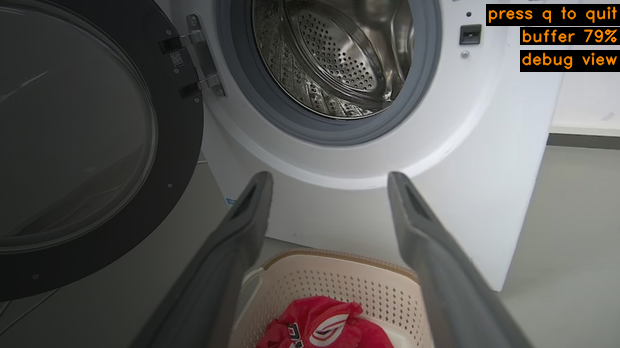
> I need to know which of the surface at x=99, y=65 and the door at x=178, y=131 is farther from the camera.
the door at x=178, y=131
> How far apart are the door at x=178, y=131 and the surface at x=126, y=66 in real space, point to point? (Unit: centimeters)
12.1 centimetres
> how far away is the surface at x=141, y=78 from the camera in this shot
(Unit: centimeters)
43.7 centimetres
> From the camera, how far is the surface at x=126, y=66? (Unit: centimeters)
41.7 centimetres
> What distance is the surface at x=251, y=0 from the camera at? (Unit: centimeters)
46.5 centimetres
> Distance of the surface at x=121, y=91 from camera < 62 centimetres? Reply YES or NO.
YES
